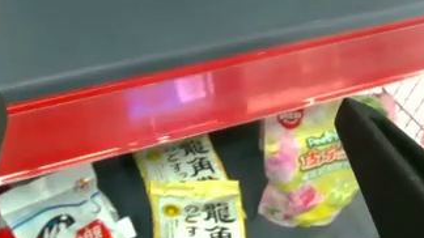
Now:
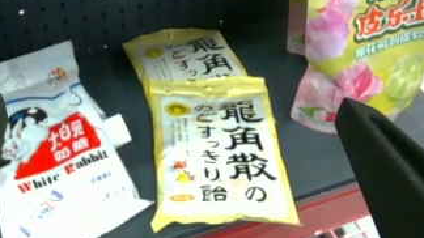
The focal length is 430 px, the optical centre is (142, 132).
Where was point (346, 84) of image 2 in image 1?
[295, 199]
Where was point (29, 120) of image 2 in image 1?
[61, 226]
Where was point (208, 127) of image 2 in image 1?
[194, 227]
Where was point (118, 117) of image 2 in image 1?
[126, 218]
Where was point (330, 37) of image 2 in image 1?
[282, 169]
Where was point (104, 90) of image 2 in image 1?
[115, 189]
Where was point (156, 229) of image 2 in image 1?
out of view
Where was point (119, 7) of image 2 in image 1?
hidden
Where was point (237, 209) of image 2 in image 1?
out of view
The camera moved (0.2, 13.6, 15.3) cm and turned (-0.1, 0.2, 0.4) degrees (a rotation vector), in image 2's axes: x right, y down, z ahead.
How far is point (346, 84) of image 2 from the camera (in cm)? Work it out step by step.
In image 1: (295, 199)
Lens distortion: small
Corrected for the turn = (295, 199) rotated by (0.1, -0.2, -0.4) degrees = (294, 197)
Shift in y = 197 − 84 = 113 px
Pixels from centre = 197 − 132 = 65 px
Depth = (focal length × move down − pixels from centre × move ahead) ÷ shift = (430 × 13.6 − 65 × 15.3) ÷ 113 = (5848 − 994.5) ÷ 113 = 4853.5 ÷ 113 = 43.0 cm
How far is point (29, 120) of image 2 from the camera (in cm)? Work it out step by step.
In image 1: (61, 226)
Lens distortion: small
Corrected for the turn = (61, 226) rotated by (0.1, -0.2, -0.4) degrees = (60, 226)
Shift in y = 226 − 120 = 106 px
Pixels from centre = 226 − 132 = 94 px
Depth = (focal length × move down − pixels from centre × move ahead) ÷ shift = (430 × 13.6 − 94 × 15.3) ÷ 106 = (5848 − 1438.2) ÷ 106 = 4409.8 ÷ 106 = 41.6 cm
